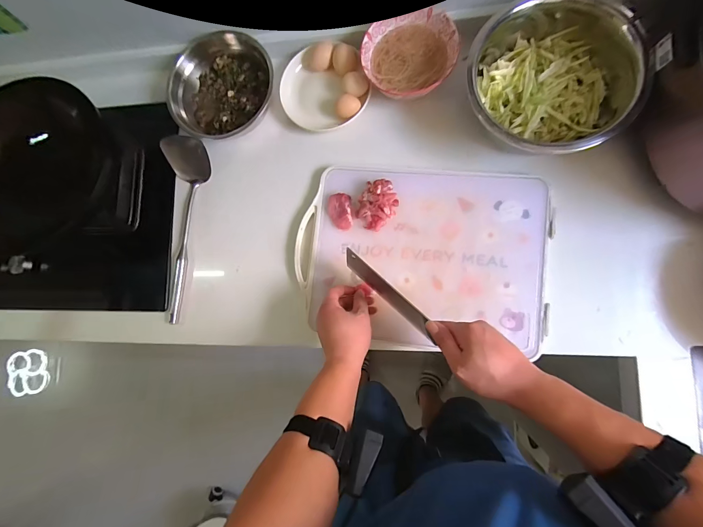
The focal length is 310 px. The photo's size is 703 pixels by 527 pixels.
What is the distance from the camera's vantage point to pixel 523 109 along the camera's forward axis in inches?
20.29

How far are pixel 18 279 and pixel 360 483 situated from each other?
82.1 cm

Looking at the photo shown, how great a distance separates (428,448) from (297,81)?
74.2cm

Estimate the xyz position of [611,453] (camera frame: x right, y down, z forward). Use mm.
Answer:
(233, 170, 282)

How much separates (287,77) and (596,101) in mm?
549

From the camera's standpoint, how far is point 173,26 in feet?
2.372

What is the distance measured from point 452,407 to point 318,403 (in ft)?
1.340

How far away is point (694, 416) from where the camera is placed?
1.629ft

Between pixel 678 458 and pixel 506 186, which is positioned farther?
pixel 506 186

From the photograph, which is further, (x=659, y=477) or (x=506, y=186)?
(x=506, y=186)

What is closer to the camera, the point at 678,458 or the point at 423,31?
the point at 678,458

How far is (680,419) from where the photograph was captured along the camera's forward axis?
0.499 meters

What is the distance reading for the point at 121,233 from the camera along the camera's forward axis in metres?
0.643

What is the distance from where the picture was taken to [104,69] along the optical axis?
0.693 m

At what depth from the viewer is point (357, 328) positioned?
18.16 inches

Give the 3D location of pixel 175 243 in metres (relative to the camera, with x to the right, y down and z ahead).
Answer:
(-0.364, -0.041, 0.649)

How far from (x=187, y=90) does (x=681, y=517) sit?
913 millimetres

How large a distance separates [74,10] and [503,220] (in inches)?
36.09

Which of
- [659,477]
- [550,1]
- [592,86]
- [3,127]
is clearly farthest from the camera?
[3,127]

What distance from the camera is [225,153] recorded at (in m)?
0.634

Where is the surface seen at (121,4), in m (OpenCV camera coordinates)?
(-0.485, -0.545, 0.661)

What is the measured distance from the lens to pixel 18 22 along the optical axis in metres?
0.587

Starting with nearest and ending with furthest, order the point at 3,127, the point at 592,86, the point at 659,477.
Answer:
1. the point at 659,477
2. the point at 592,86
3. the point at 3,127
